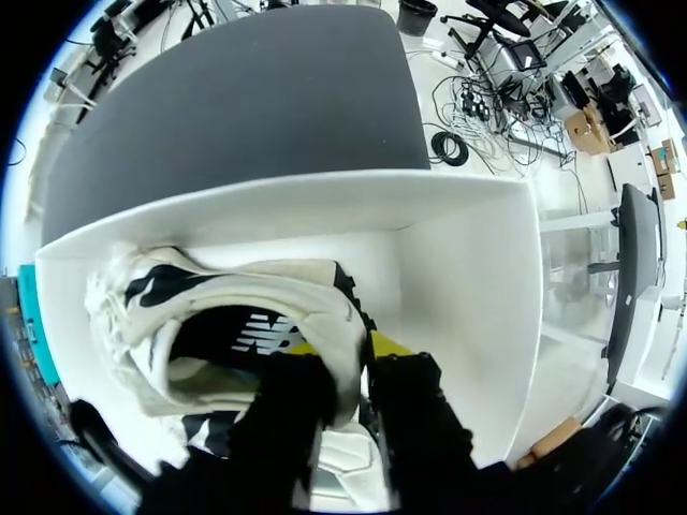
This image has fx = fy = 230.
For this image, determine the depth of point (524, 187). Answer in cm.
5.0 centimeters

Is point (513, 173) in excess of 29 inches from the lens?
yes

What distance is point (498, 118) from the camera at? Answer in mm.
968 millimeters

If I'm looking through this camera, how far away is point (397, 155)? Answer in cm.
19.3 centimeters

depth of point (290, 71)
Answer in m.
0.190 meters

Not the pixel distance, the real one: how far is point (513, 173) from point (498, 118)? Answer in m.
0.358 meters

